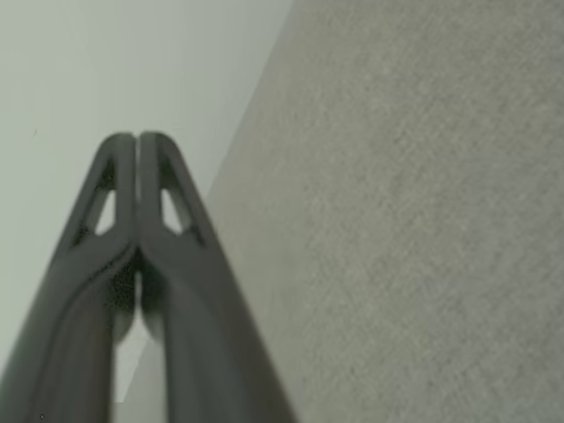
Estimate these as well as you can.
Depth estimate for the spot at (168,73), please. 64.8 cm
Depth estimate for the spot at (484,245), please. 21.9 cm
Depth estimate for the spot at (307,35), please. 37.5 cm
